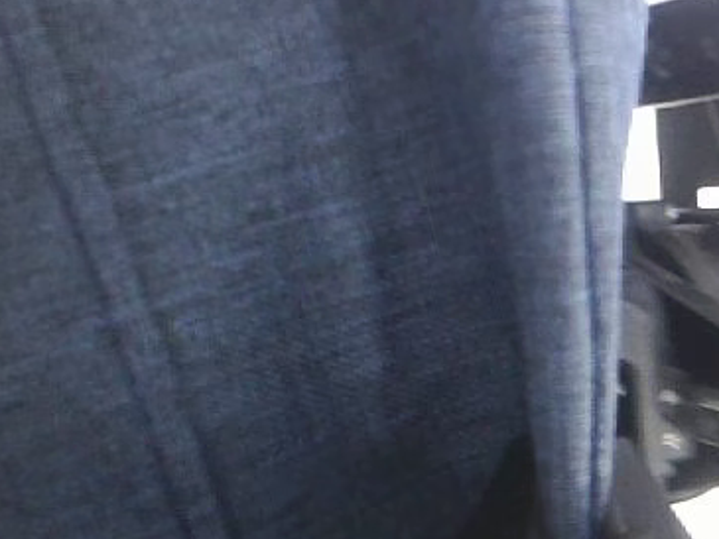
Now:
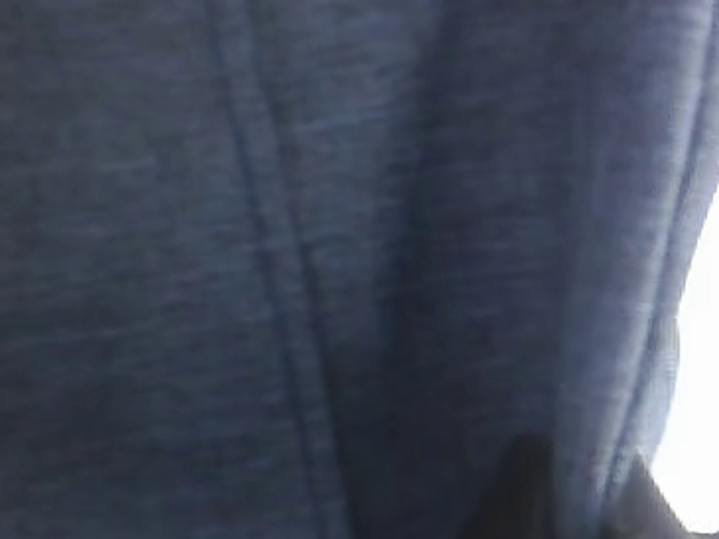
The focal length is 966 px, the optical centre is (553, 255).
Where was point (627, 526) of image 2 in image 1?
on the gripper
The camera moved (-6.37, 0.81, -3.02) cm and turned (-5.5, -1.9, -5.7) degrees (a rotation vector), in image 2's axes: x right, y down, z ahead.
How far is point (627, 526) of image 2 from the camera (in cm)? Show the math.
Match in image 1: it moves with the camera, so can't triangulate
Estimated depth ≈ 9.4 cm
